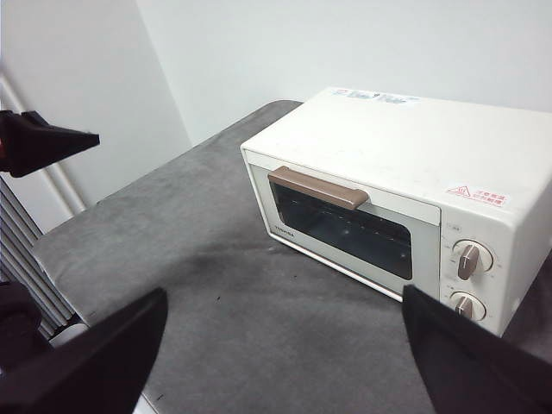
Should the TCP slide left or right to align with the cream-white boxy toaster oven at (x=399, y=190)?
right
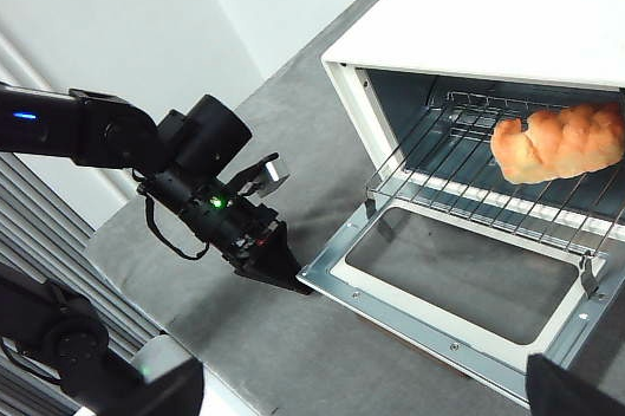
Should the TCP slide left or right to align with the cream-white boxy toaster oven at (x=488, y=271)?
right
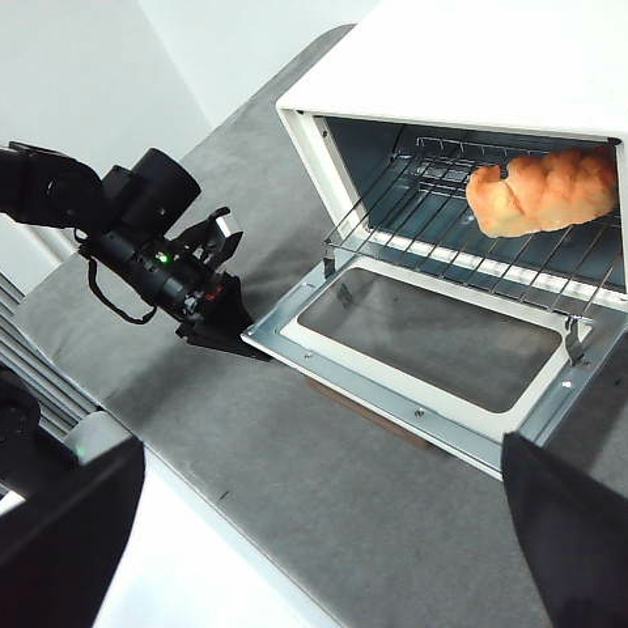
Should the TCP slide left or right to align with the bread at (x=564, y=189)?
right
